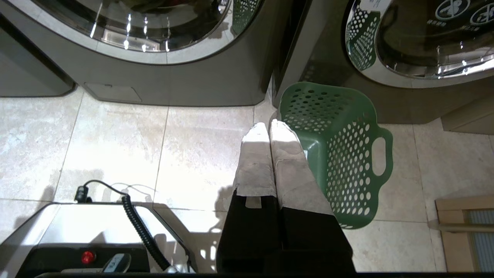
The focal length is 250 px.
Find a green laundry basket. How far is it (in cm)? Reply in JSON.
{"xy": [328, 112], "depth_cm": 81.6}
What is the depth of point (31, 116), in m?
0.913
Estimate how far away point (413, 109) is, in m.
0.892
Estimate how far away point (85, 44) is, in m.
0.619
